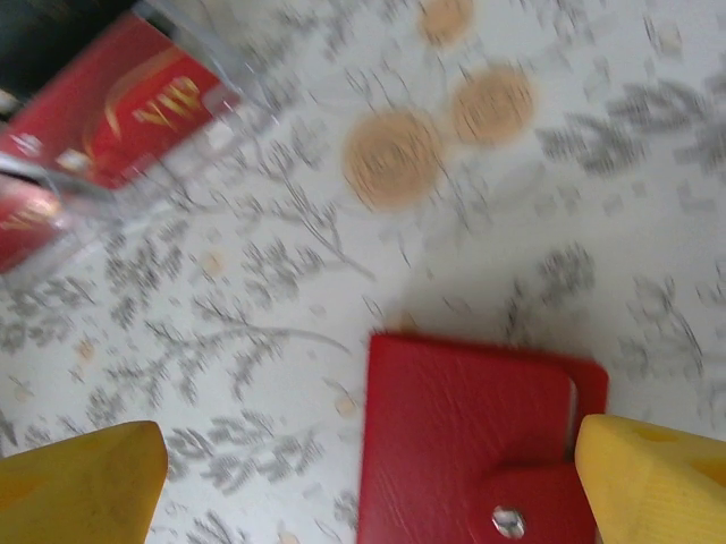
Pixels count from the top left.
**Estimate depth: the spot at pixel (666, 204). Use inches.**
6 inches

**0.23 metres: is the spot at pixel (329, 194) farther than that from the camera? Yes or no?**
no

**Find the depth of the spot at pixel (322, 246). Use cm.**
18 centimetres

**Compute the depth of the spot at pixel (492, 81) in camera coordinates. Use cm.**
16 centimetres

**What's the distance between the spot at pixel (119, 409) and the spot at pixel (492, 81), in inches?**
9 inches

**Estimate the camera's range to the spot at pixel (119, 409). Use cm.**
23 centimetres

